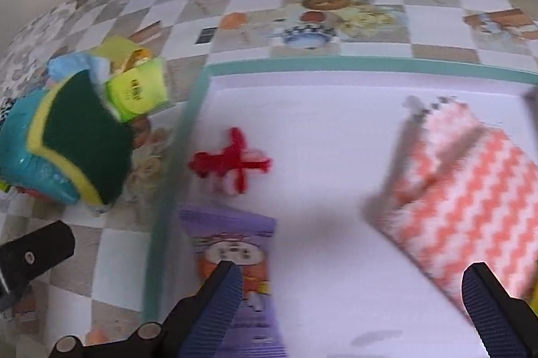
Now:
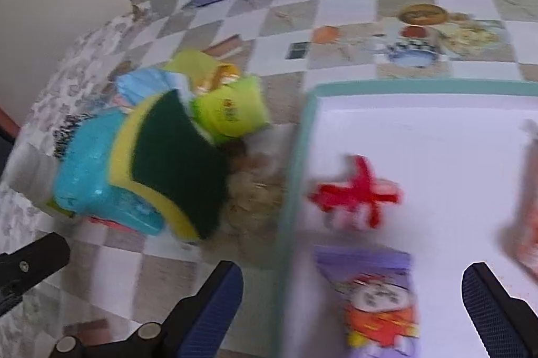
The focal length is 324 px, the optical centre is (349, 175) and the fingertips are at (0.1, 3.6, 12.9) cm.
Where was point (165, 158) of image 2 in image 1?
[74, 132]
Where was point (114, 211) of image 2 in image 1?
[35, 181]
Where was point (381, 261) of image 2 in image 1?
[244, 223]
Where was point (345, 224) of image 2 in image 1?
[215, 188]
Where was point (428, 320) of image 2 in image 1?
[285, 281]
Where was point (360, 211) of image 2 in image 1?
[228, 176]
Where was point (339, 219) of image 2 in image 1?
[210, 184]
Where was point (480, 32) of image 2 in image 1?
[378, 15]
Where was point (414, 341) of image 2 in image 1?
[266, 298]
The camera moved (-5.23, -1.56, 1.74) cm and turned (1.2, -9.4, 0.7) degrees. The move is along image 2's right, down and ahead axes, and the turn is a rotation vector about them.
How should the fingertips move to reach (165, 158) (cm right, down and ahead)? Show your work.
Same point in image 1: (74, 132)
Lens distortion: too large to triangulate
Depth by eye ≈ 18.0 cm
Right of the camera ≈ -11.5 cm
Down from the camera ≈ -1.1 cm
Offset = (right, down, depth) − fingertips = (-11.5, -1.1, 18.0) − (0.1, 3.6, 12.9) = (-11.6, -4.7, 5.1) cm
Between the fingers? no
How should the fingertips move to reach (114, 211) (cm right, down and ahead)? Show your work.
Same point in image 1: (35, 181)
Lens distortion: too large to triangulate
Depth by eye ≈ 18.9 cm
Right of the camera ≈ -17.0 cm
Down from the camera ≈ 2.6 cm
Offset = (right, down, depth) − fingertips = (-17.0, 2.6, 18.9) − (0.1, 3.6, 12.9) = (-17.1, -1.0, 6.0) cm
Between the fingers? no
